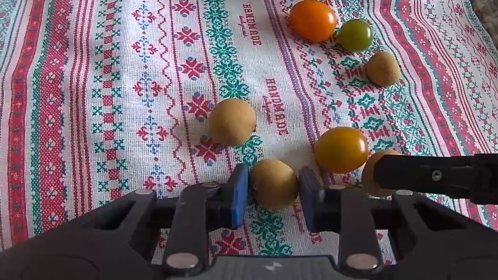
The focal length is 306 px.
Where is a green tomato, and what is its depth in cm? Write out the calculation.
Pixel: (355, 35)
Edges: (354, 18), (354, 52)
Apparent size = 52 - 18 = 34 px
Actual size ~ 2.6 cm
Depth = focal length * actual size / apparent size = 306 * 2.6 / 34 = 23.4 cm
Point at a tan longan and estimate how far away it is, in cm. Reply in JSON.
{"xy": [274, 192], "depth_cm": 14.6}
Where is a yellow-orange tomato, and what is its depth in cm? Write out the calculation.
Pixel: (342, 149)
Edges: (314, 157), (367, 142)
Apparent size = sqrt((367 - 314)**2 + (157 - 142)**2) = 55 px
Actual size ~ 3.3 cm
Depth = focal length * actual size / apparent size = 306 * 3.3 / 55 = 18.4 cm
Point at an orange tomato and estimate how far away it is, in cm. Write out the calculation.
Pixel: (312, 20)
Edges: (288, 15), (336, 27)
Apparent size = sqrt((336 - 288)**2 + (27 - 15)**2) = 49 px
Actual size ~ 3.6 cm
Depth = focal length * actual size / apparent size = 306 * 3.6 / 49 = 22.5 cm
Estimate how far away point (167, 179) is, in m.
0.155
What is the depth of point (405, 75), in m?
0.234
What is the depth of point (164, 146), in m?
0.163
